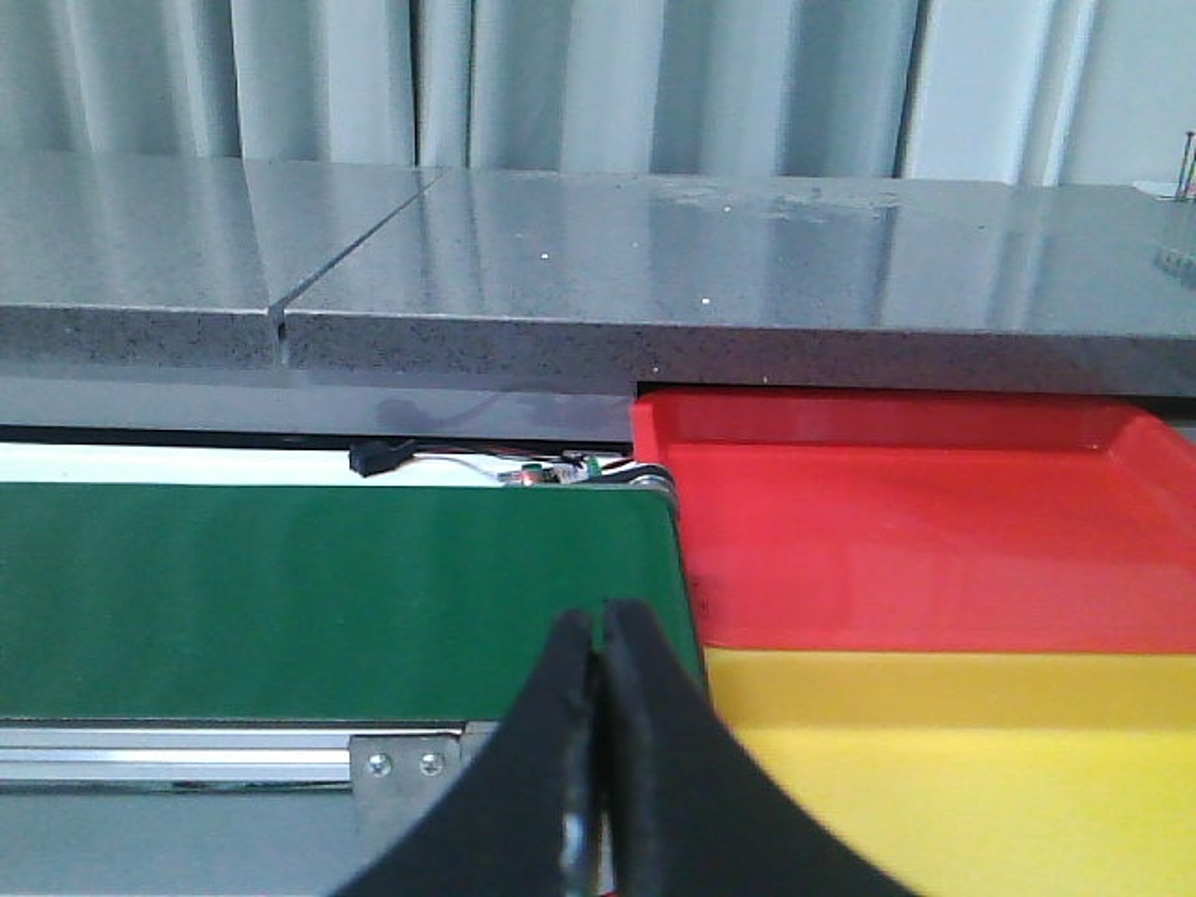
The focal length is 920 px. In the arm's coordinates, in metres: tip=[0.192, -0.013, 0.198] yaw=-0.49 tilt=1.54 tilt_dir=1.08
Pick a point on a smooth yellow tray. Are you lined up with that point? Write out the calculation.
Smooth yellow tray: pixel (982, 774)
Going straight down, the gripper lands: below the picture
Offset right in the picture ≈ 0.145 m
Offset up in the picture ≈ 0.183 m
Picture right, in the arm's axes = (cos(yaw), sin(yaw)) = (cos(-0.49), sin(-0.49)) = (0.882, -0.471)
Picture up, in the arm's axes = (-sin(yaw), cos(yaw)) = (0.471, 0.882)
Move = offset right * picture right + offset up * picture up = 0.145 * (0.882, -0.471) + 0.183 * (0.471, 0.882) = (0.214, 0.093) m
Goal = tip + move = (0.192, -0.013) + (0.214, 0.093) = (0.406, 0.080) m
Distance to move = sqrt(0.214^2 + 0.093^2) = 0.233 m
Lined up (within 0.02 m)? 0.233 >= 0.02, so no
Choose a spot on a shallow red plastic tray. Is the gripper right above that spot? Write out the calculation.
Shallow red plastic tray: pixel (856, 522)
Going straight down, the gripper lands: below the picture
Offset right in the picture ≈ 0.145 m
Offset up in the picture ≈ 0.366 m
Picture right, in the arm's axes = (cos(yaw), sin(yaw)) = (cos(-0.49), sin(-0.49)) = (0.882, -0.471)
Picture up, in the arm's axes = (-sin(yaw), cos(yaw)) = (0.471, 0.882)
Move = offset right * picture right + offset up * picture up = 0.145 * (0.882, -0.471) + 0.366 * (0.471, 0.882) = (0.300, 0.255) m
Goal = tip + move = (0.192, -0.013) + (0.300, 0.255) = (0.492, 0.242) m
Distance to move = sqrt(0.300^2 + 0.255^2) = 0.394 m
Lined up (within 0.02 m)? 0.394 >= 0.02, so no
